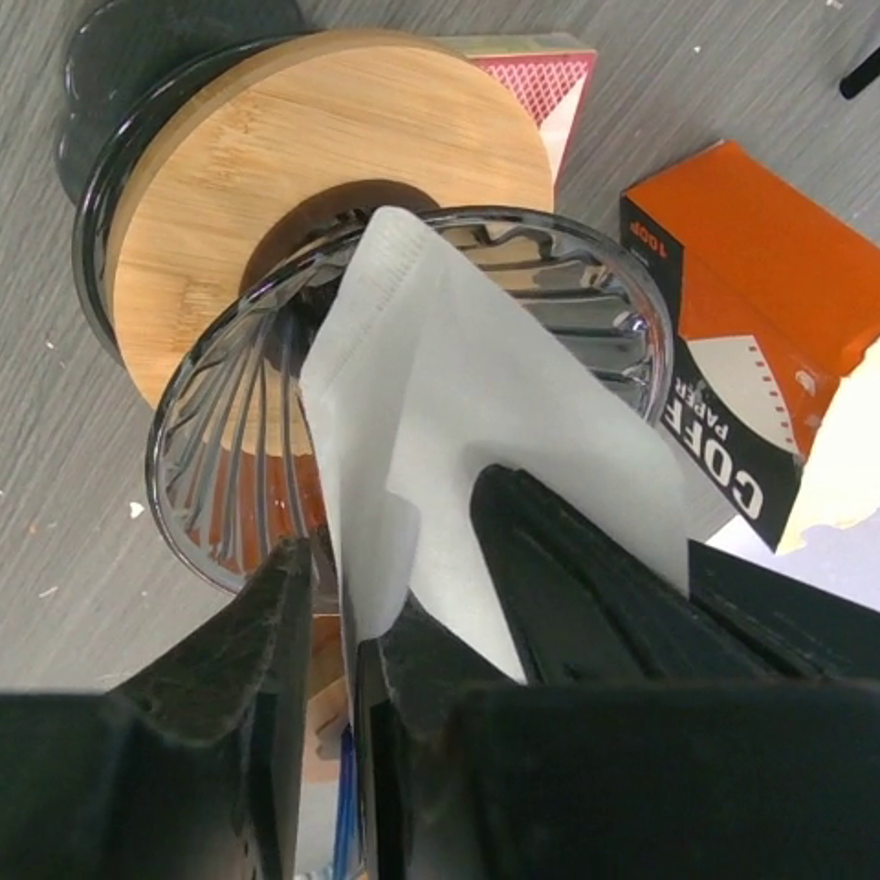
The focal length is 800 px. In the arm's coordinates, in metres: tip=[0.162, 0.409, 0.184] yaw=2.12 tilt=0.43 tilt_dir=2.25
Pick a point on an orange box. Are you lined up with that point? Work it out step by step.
Orange box: pixel (820, 338)
Where the gripper would land: (283, 464)
Error right in the picture ≈ 0.211 m
Error up in the picture ≈ -0.055 m (measured parallel to the ground, though from here the point appears above the landing spot)
Picture right, in the arm's axes = (cos(yaw), sin(yaw)) = (cos(2.12), sin(2.12)) = (-0.522, 0.853)
Picture up, in the arm's axes = (-sin(yaw), cos(yaw)) = (-0.853, -0.522)
Move = error right × picture right + error up × picture up = 0.211 × (-0.522, 0.853) + (-0.055) × (-0.853, -0.522) = (-0.063, 0.209) m
Target = tip + move = (0.162, 0.409) + (-0.063, 0.209) = (0.099, 0.618) m
Distance to move = √((-0.063)² + 0.209²) = 0.218 m
Lined up (within 0.02 m)? 0.218 ≥ 0.02, so no
